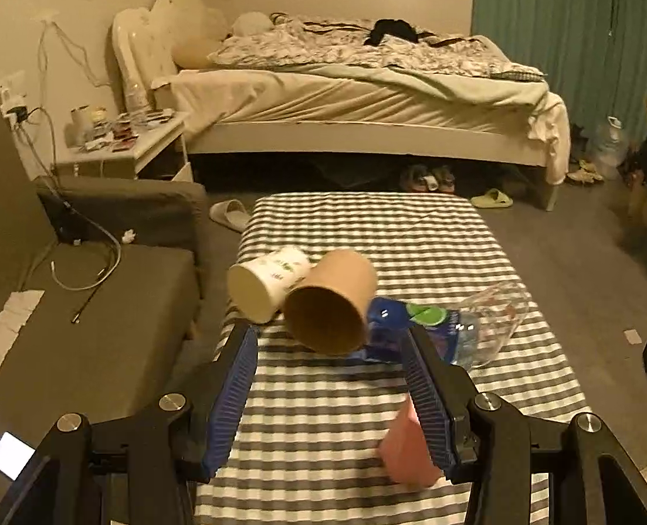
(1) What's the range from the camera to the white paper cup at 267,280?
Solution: 367 millimetres.
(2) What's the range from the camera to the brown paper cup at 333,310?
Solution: 398 millimetres.
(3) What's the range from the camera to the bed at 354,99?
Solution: 1380 millimetres.
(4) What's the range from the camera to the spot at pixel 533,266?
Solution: 1291 millimetres.
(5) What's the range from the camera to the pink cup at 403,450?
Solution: 241 millimetres.
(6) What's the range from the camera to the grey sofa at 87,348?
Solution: 597 millimetres.
